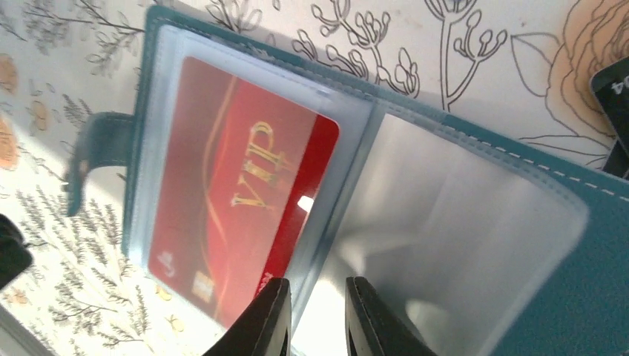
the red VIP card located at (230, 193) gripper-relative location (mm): 29 to the left, 25 up, 16 forward
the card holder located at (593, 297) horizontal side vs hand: right
